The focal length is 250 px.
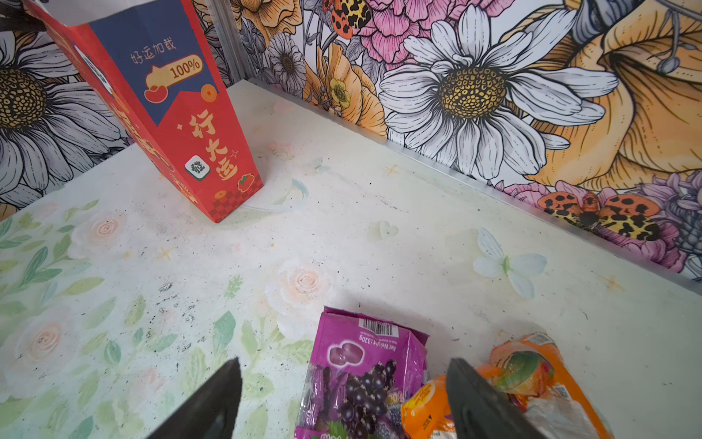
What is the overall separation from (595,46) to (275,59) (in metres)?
0.623

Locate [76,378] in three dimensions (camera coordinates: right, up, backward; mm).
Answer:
(-347, -176, -316)

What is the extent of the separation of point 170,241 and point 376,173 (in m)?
0.389

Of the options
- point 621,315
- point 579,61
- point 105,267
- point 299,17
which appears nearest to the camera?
point 579,61

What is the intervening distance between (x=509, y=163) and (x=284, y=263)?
422mm

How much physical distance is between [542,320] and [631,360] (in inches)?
3.98

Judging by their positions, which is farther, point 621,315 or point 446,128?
point 446,128

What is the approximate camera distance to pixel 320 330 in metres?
0.264

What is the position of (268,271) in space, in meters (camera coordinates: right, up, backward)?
(-0.119, -0.057, -0.386)

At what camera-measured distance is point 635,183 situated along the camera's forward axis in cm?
34.4

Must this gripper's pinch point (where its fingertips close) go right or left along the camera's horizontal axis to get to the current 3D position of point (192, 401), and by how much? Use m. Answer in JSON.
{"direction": "left", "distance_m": 0.043}

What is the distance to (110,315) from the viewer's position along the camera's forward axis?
35.7 centimetres

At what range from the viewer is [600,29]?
278 millimetres

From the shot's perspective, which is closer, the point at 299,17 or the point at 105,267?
the point at 105,267

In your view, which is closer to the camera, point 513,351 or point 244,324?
point 513,351

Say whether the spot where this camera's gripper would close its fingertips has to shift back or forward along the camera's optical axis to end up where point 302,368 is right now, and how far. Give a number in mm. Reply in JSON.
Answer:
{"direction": "forward", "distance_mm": 220}

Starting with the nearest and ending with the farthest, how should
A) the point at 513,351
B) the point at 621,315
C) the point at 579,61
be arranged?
the point at 513,351, the point at 579,61, the point at 621,315

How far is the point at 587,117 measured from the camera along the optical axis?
0.330m

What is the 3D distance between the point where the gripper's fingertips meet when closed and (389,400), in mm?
205

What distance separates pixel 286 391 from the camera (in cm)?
30.1

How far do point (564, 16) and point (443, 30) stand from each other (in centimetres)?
14.3

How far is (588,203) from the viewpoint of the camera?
0.397 m

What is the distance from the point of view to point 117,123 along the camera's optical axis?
57.0 cm

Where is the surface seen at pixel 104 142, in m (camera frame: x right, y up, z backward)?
(-0.553, 0.196, -0.567)

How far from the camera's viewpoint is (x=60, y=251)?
1.368ft

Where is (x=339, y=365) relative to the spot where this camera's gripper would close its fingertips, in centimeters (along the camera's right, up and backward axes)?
(-0.4, -7.7, -15.7)

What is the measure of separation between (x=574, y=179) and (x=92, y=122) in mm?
936
